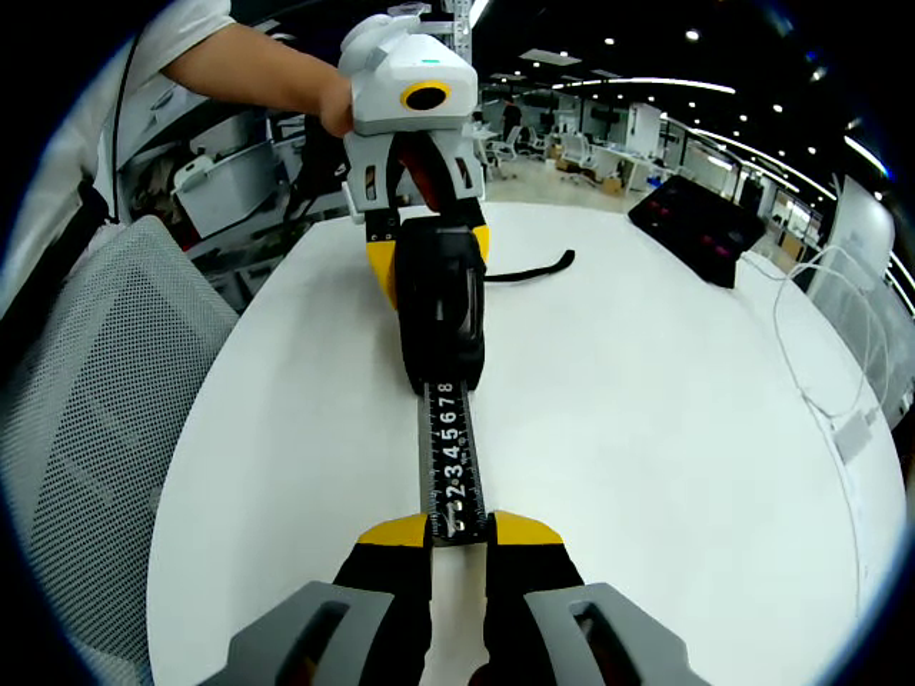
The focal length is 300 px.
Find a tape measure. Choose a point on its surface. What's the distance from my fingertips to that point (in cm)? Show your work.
Where the fingertips would meet: at (470, 501), depth: about 12.5 cm
Tape measure: at (455, 508), depth: about 11.5 cm
Ahead = object depth - fingertip depth = 11.5 - 12.5 = -1.0 cm
Right of the fingertips: about -0.7 cm
Down from the fingertips: about -0.2 cm
Straight-line distance = sqrt(ahead^2 + right^2 + down^2) = sqrt((-1.0)^2 + (-0.7)^2 + (-0.2)^2) = 1.2 cm
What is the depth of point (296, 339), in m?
0.216
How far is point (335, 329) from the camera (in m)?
0.223
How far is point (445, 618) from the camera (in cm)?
9.3
